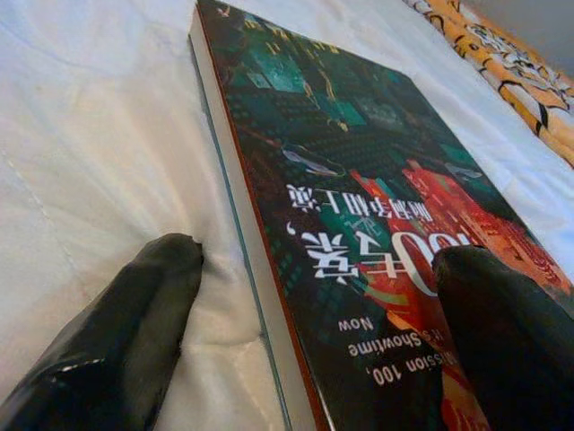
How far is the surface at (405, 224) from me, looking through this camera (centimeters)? 13.0
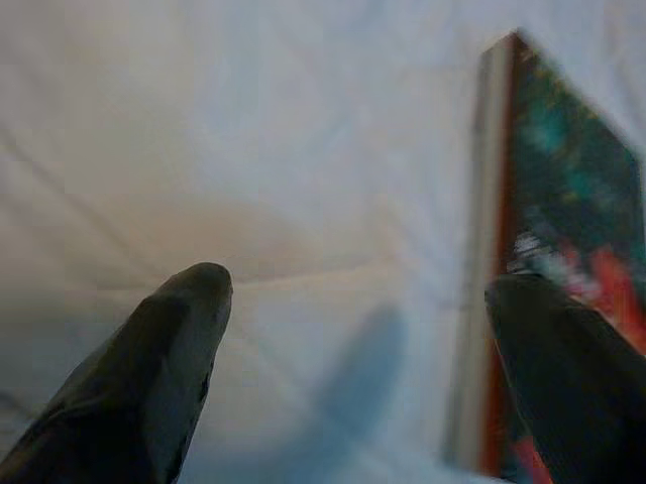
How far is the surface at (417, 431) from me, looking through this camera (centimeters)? 13.8
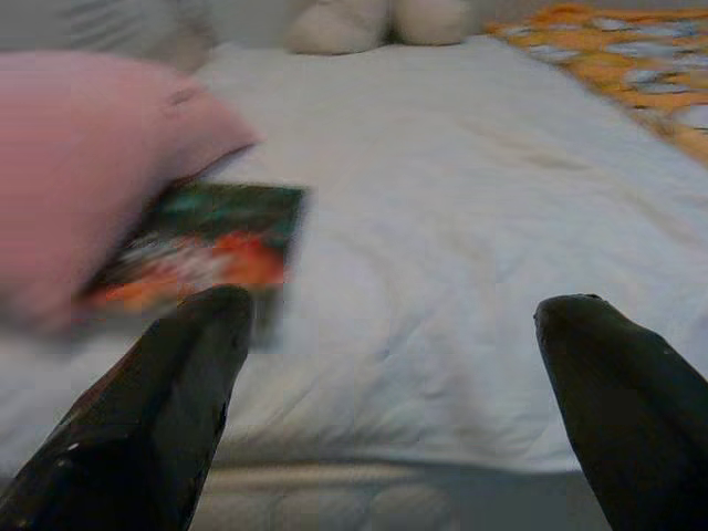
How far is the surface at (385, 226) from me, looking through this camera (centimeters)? 42.6
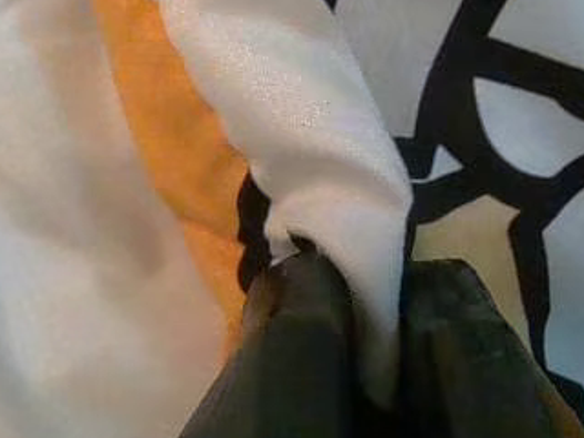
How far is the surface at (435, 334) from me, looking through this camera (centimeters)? 7.2
